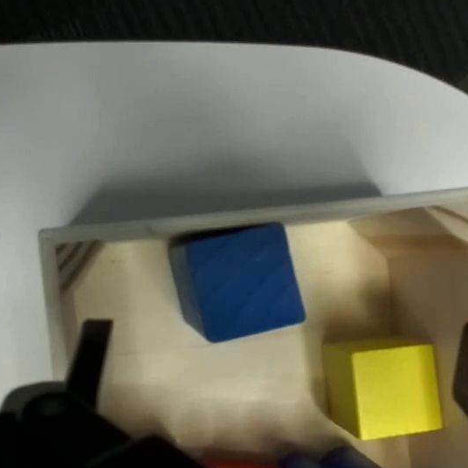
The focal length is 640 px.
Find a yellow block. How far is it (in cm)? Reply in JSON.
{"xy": [388, 391], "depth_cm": 22.3}
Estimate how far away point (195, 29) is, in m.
0.991
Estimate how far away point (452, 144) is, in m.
0.254
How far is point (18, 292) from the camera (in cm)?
24.2
